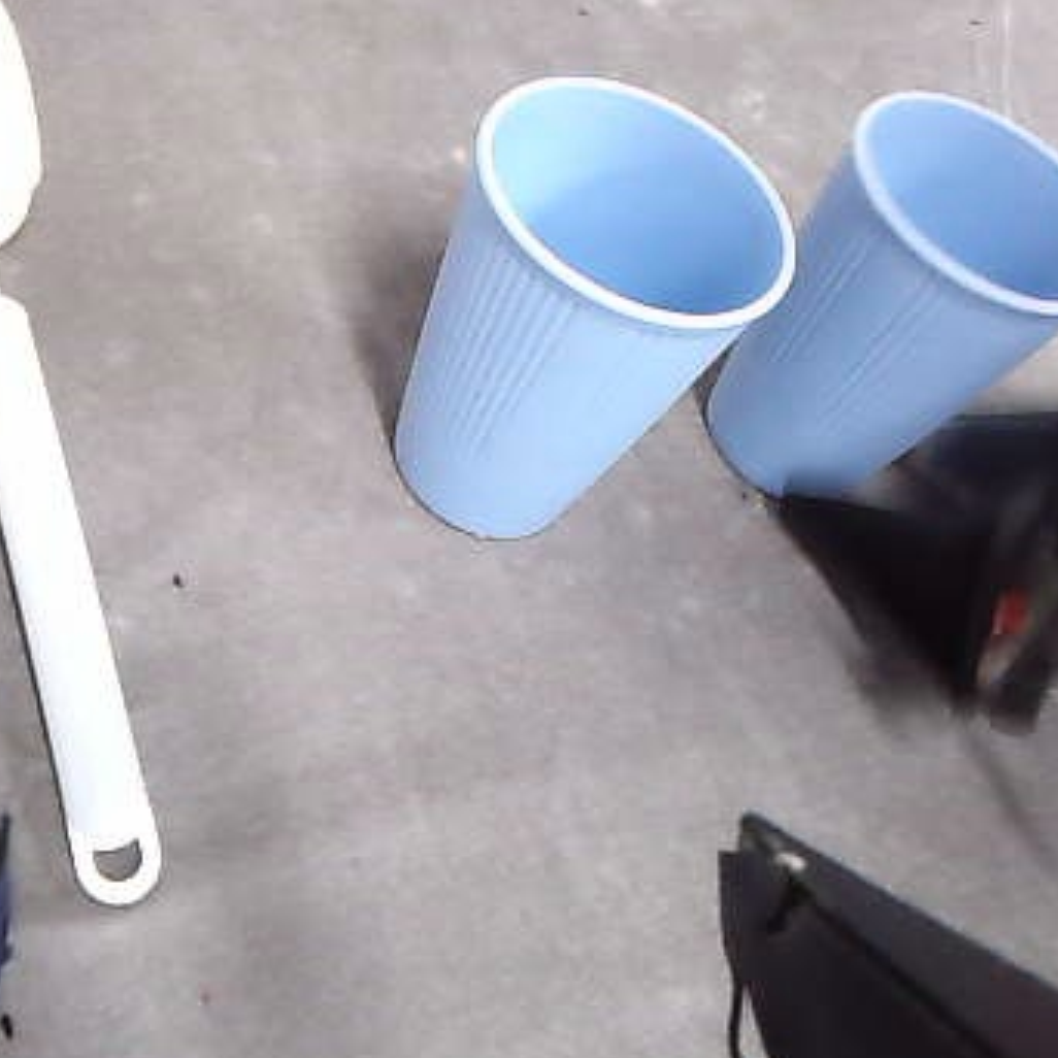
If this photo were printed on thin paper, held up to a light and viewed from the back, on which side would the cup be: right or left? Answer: left
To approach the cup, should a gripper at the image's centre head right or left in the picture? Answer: right
